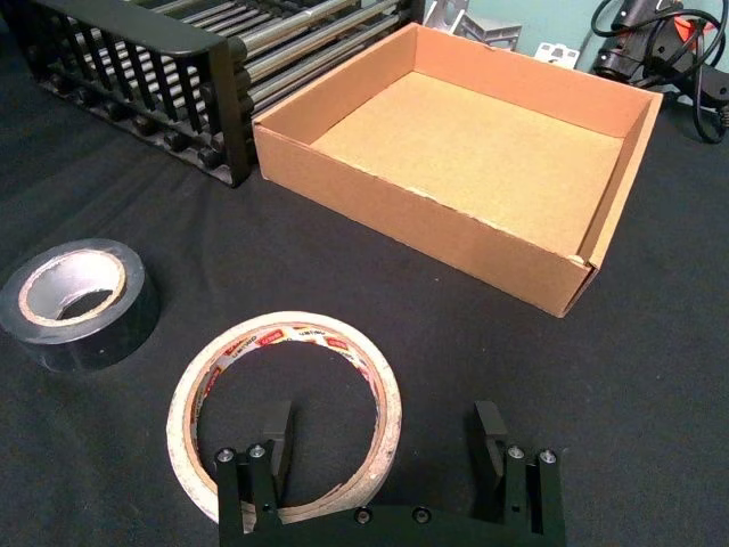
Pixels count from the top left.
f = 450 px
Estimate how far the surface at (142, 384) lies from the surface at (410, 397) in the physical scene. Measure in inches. It's about 4.5 in.
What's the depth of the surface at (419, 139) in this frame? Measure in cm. The depth is 32.7 cm.
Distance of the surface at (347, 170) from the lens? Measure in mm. Maybe 242 mm.
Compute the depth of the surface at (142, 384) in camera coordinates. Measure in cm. Depth: 19.2 cm.
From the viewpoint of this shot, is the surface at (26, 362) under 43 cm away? yes
